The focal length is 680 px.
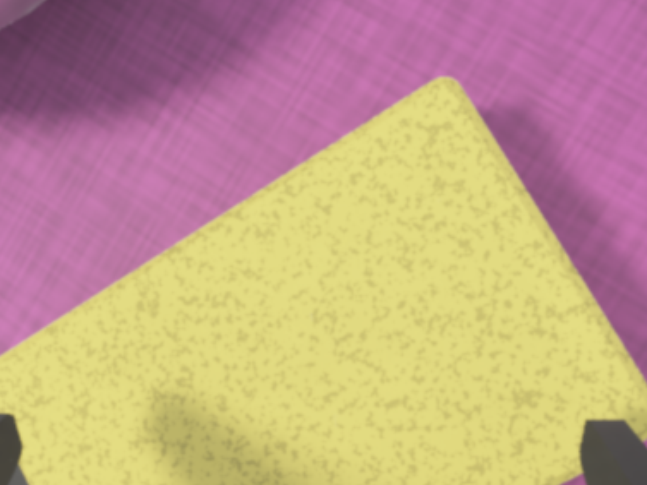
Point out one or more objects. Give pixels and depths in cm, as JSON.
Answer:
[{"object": "sponge", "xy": [313, 391], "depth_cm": 12.0}]

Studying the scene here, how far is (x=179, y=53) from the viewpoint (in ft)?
0.520

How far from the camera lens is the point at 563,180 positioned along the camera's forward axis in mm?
138

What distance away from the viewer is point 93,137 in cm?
16.2

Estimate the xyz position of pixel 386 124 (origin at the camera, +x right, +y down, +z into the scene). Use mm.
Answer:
(11, -21, 120)

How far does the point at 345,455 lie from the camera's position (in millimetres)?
118

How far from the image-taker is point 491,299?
0.373ft

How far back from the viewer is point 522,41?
142 mm

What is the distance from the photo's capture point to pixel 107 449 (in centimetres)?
12.7

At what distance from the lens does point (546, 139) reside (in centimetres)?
13.9

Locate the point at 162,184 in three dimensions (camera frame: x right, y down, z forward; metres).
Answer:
(-0.037, -0.013, 0.158)
